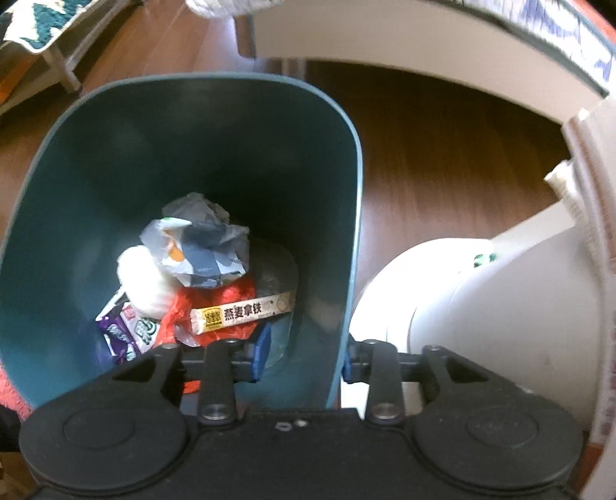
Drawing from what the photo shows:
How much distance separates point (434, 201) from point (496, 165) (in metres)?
0.216

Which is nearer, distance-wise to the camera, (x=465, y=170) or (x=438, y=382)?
(x=438, y=382)

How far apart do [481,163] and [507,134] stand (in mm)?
173

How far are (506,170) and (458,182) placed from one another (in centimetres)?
16.3

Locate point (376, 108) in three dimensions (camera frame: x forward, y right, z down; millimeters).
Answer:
(490, 141, -296)

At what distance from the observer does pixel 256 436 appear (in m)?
0.047

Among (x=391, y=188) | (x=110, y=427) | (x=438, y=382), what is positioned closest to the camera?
(x=110, y=427)

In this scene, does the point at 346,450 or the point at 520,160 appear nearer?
the point at 346,450

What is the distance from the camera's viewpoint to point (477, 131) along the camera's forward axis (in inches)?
20.07

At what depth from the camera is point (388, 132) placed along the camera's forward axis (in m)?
0.482

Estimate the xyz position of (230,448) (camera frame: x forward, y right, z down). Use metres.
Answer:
(0.043, -0.013, 0.034)

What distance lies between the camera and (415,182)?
0.462m

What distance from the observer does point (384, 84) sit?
507 millimetres

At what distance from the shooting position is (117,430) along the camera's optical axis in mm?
40

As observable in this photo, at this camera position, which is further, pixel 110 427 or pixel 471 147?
pixel 471 147

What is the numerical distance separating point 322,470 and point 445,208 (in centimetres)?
49.9

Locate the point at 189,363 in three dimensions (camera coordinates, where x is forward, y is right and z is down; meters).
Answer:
(0.089, -0.039, 0.035)

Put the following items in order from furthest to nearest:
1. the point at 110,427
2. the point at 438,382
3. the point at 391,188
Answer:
the point at 391,188 → the point at 438,382 → the point at 110,427

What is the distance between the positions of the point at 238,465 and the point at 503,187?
64.1 cm

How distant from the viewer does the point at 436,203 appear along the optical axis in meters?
0.455

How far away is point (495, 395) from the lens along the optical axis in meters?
0.053

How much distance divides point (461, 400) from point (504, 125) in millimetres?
755

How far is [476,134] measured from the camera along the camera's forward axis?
0.508 m
